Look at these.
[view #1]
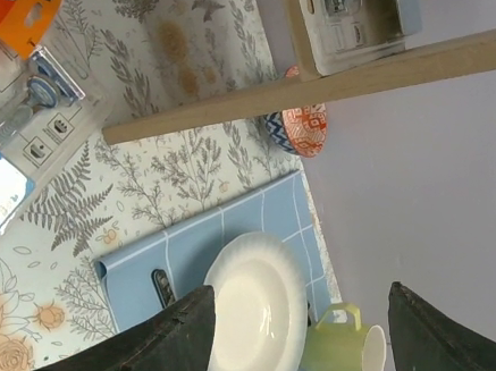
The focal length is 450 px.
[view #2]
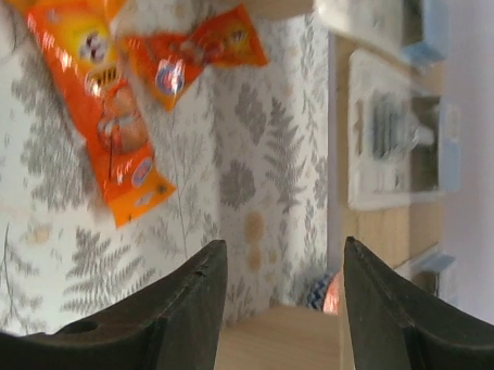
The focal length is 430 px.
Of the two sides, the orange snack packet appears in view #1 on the left.
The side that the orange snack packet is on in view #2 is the left.
